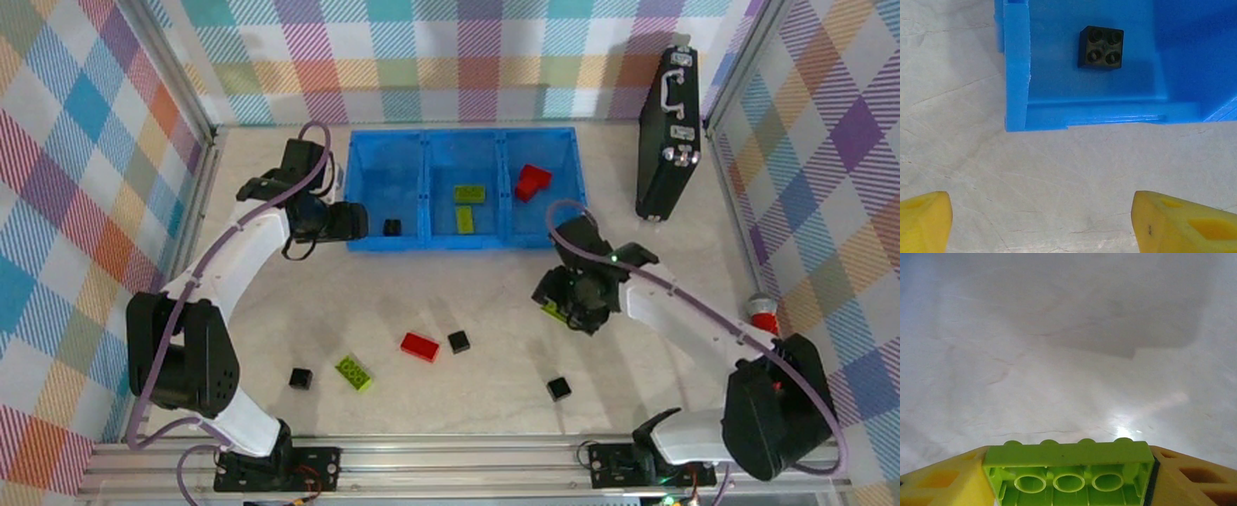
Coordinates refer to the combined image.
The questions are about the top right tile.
the black cube @ x=1100, y=47 grip opening (cm): 3
